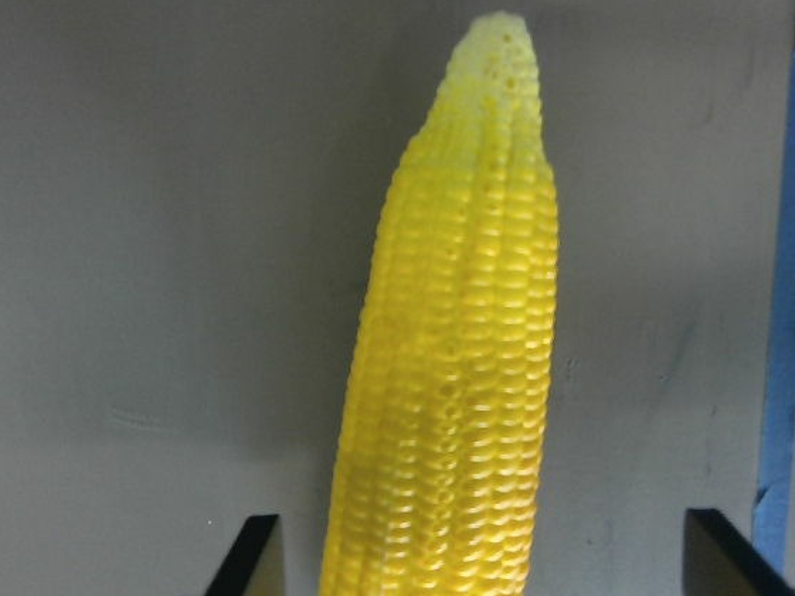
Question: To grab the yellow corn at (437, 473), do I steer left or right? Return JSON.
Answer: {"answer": "left"}

